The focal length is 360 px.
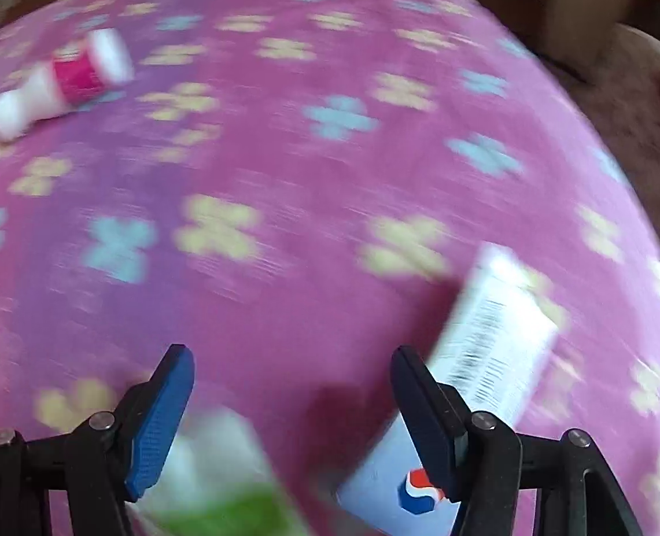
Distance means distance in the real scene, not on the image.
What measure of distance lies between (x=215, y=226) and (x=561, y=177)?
0.224 meters

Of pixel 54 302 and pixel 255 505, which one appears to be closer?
pixel 255 505

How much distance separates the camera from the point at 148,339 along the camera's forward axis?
0.134 m

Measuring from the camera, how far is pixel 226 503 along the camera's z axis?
93 millimetres

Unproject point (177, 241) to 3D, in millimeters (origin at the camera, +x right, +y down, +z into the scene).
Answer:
(-71, -12, 155)

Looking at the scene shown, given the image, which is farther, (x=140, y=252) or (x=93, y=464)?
(x=140, y=252)

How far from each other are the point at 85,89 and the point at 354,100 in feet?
0.601

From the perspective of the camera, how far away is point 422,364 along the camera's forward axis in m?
0.103

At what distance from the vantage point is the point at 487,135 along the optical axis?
0.687ft

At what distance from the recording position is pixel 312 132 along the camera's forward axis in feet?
0.633

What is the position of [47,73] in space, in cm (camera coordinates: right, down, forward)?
(-18.5, -13.1, 15.4)

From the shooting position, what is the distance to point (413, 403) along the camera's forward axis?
0.095 metres

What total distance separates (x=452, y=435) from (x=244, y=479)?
2.71 inches

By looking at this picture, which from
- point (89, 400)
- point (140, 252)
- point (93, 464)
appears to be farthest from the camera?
point (140, 252)

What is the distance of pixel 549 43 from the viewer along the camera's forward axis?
1.043m

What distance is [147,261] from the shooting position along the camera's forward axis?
149 millimetres

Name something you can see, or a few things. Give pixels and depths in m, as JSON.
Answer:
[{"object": "packet", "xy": [232, 505], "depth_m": 0.093}, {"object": "pink flowered bedspread", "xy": [290, 94], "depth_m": 0.208}, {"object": "carton", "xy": [493, 342], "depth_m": 0.127}]

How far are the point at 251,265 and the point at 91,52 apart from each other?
0.601 feet
